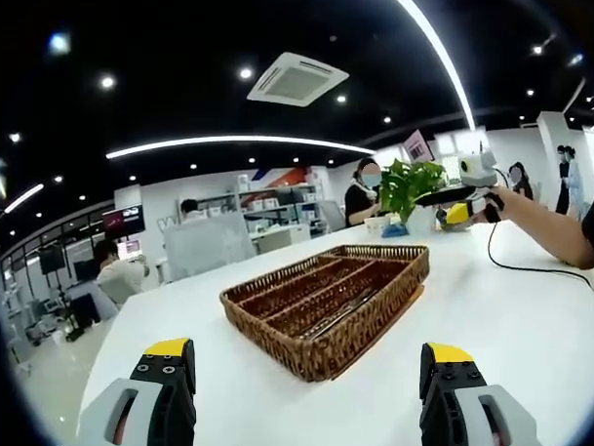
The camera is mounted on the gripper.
the spot at pixel (188, 207) depth value: 2.183 meters
the spot at pixel (457, 366) vs the spot at pixel (355, 315) closest: the spot at pixel (457, 366)
closer one (the spot at pixel (433, 330), the spot at pixel (397, 79)): the spot at pixel (433, 330)
the spot at pixel (320, 242) z distance from camera: 1.045 meters
the spot at pixel (391, 132) depth value: 4.093 meters
3D dist the spot at pixel (320, 242) to the spot at pixel (355, 315): 0.857 meters
